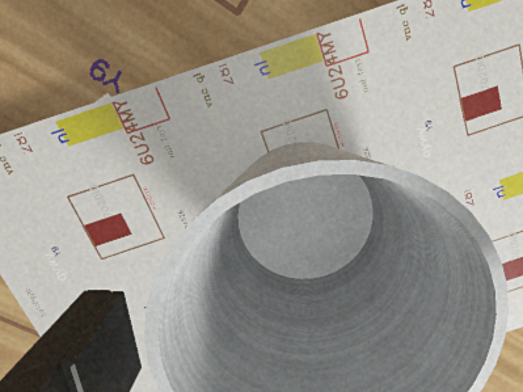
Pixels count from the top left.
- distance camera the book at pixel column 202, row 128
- ~177 mm.
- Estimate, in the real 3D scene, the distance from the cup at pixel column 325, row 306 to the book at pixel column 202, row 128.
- ~81 mm.
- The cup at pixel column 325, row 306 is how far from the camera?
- ~174 mm.
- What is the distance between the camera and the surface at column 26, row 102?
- ~185 mm.
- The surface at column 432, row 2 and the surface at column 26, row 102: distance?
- ~153 mm.
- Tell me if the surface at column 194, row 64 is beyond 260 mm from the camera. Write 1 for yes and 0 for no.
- 0
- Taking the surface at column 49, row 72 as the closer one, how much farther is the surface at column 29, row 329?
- ~33 mm.
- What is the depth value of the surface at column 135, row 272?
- ~195 mm.
